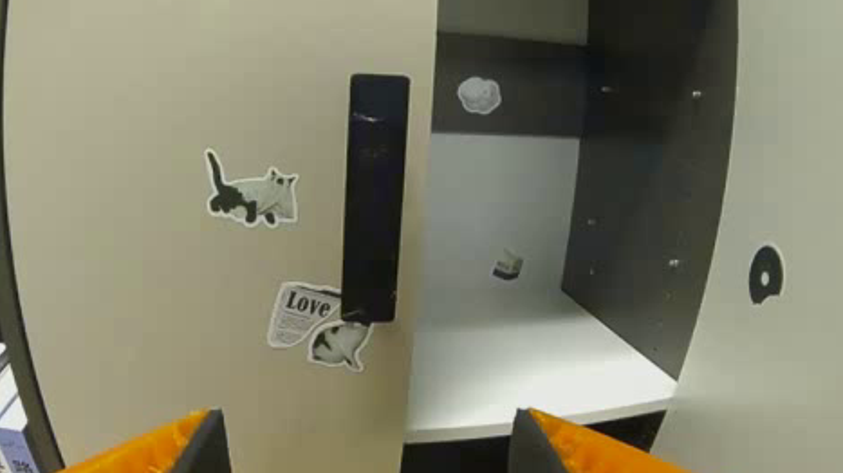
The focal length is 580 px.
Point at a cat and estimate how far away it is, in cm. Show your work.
Position in the image: (250, 190)
Endpoints: (210, 183), (296, 208)
Span in the image = √((296 − 210)² + (208 − 183)²) = 90 px
Real span ≈ 4.8 cm
Depth = focal length × real span ÷ span in the image = 580 × 4.8 ÷ 90 = 30.9 cm
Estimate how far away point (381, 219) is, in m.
0.271
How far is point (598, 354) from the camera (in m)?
0.479
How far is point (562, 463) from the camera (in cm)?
10.8
